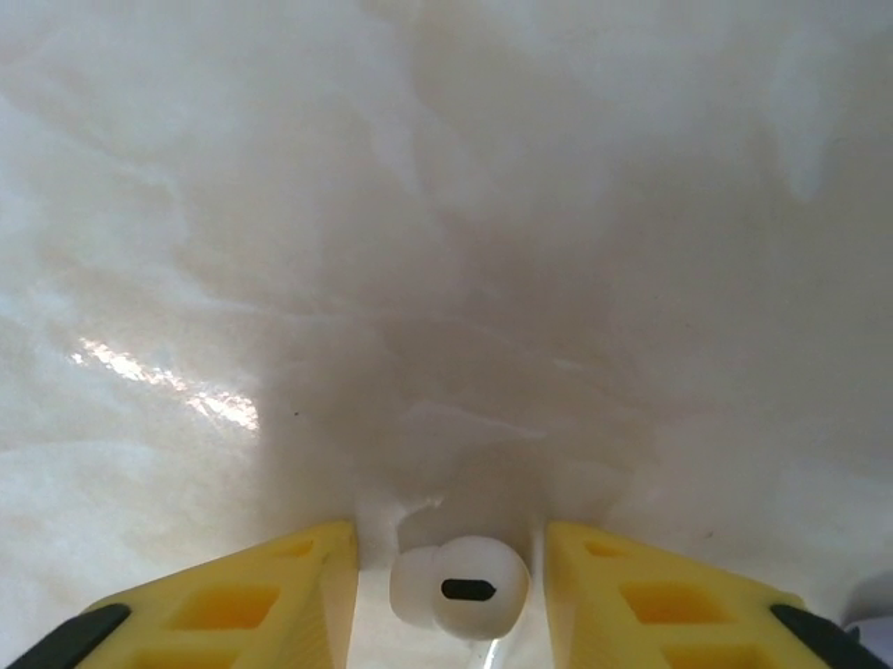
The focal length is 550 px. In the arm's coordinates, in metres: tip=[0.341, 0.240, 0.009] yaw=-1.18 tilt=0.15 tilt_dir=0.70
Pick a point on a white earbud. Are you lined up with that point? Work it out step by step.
White earbud: pixel (466, 586)
Where the gripper would land: (450, 547)
Gap right in the image ≈ 0.003 m
Gap up in the image ≈ 0.001 m
Image right, in the arm's axes = (cos(yaw), sin(yaw)) = (cos(-1.18), sin(-1.18)) = (0.381, -0.925)
Image up, in the arm's axes = (-sin(yaw), cos(yaw)) = (0.925, 0.381)
Move = gap right · image right + gap up · image up = 0.003 · (0.381, -0.925) + 0.001 · (0.925, 0.381) = (0.002, -0.002) m
Target = tip + move = (0.341, 0.240) + (0.002, -0.002) = (0.343, 0.238) m
Distance to move = √(0.002² + (-0.002)²) = 0.003 m
Lined up (within 0.02 m)? 0.003 < 0.02, so yes
